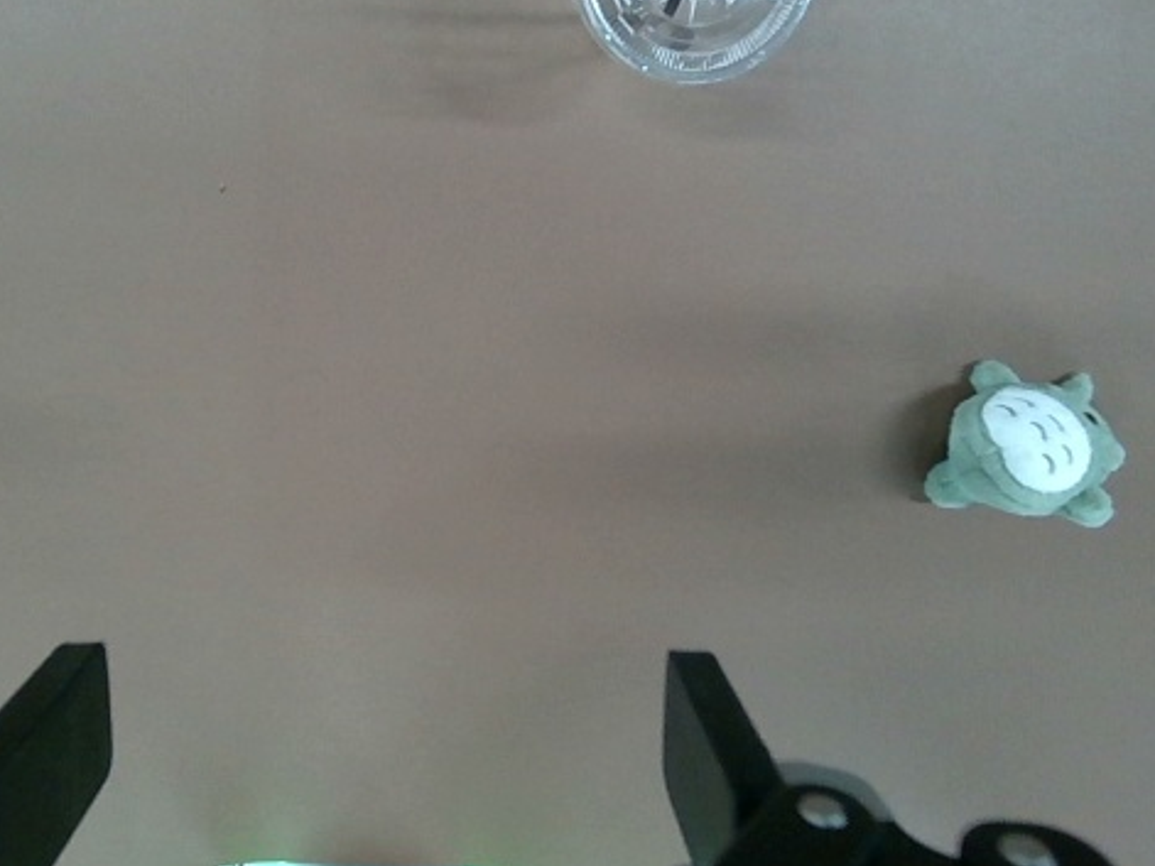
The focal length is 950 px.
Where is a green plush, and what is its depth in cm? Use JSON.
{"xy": [1033, 452], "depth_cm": 52.3}
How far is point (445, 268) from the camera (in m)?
0.545
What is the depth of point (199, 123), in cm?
51.9
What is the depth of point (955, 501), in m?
0.571
